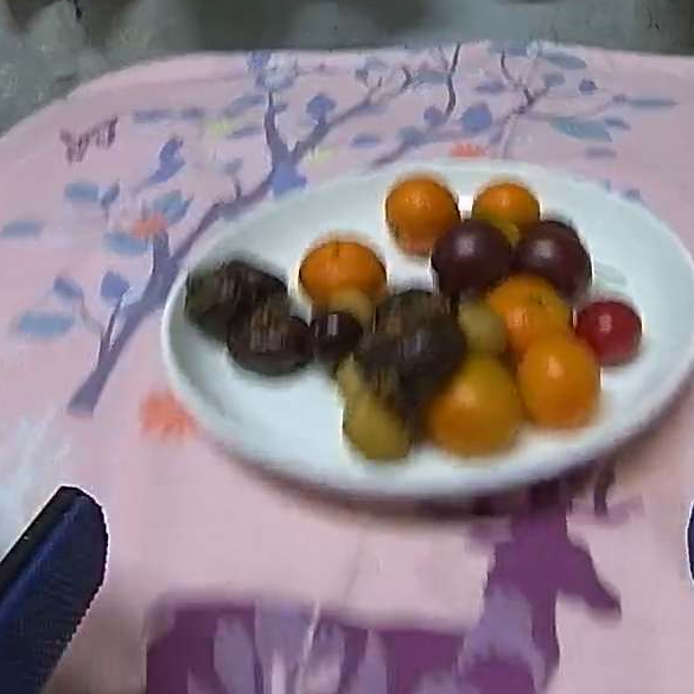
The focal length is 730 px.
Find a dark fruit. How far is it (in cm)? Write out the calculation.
Pixel: (470, 258)
Edges: (435, 278), (506, 236)
Apparent size = √((506 − 435)² + (278 − 236)²) = 82 px
Physical size ≈ 3.8 cm
Depth = focal length × physical size ÷ apparent size = 730 × 3.8 ÷ 82 = 33.8 cm
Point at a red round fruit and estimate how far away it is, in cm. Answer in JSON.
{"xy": [609, 328], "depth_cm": 30.7}
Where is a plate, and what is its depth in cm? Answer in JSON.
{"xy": [260, 408], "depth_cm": 31.9}
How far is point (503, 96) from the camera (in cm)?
57.9
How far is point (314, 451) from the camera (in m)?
0.296
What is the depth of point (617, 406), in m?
0.291
